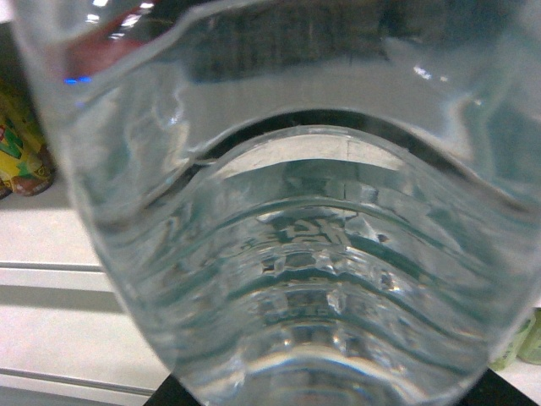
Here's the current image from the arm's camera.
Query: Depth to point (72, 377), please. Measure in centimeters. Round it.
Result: I'd estimate 58 centimeters.
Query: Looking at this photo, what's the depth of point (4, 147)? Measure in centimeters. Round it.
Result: The camera is 51 centimeters from point (4, 147).
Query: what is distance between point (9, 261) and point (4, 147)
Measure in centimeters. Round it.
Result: Best guess: 19 centimeters.
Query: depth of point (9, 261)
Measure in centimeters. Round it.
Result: It's 45 centimeters away.
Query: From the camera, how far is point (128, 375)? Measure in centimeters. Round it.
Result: I'd say 56 centimeters.
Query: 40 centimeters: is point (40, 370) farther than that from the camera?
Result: yes
